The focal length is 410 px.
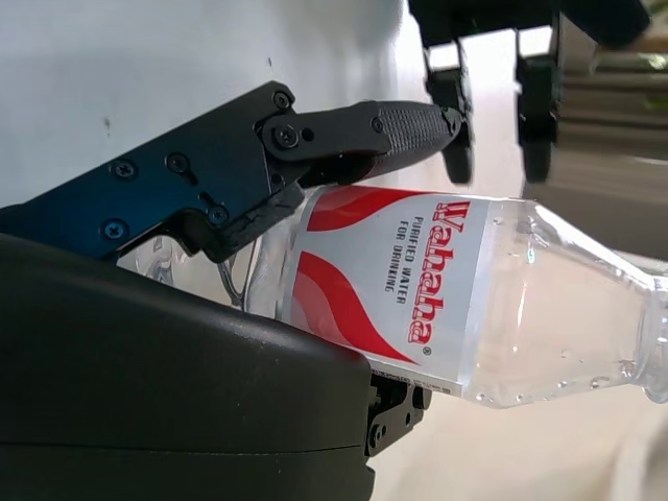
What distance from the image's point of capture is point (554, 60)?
0.233 m

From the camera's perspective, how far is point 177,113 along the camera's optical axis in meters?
0.159

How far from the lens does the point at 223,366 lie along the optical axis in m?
0.062

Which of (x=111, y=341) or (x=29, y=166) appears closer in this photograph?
(x=111, y=341)

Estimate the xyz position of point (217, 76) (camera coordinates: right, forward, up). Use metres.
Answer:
(-0.052, 0.170, 0.073)

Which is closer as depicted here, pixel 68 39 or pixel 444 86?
pixel 68 39

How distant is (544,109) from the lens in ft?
0.812

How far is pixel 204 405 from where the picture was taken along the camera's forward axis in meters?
0.060

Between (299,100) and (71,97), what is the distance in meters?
0.106

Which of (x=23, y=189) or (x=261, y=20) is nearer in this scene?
(x=23, y=189)

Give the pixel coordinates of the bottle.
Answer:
(491,304)

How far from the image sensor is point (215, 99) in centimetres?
17.1

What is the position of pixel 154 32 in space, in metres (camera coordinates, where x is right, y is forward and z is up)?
(-0.067, 0.146, 0.079)

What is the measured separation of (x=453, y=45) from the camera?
0.825 ft

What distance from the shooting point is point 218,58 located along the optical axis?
16.8 centimetres

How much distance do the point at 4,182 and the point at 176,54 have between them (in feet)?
0.242

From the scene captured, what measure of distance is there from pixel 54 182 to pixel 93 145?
1.7 cm

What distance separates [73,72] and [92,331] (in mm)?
115
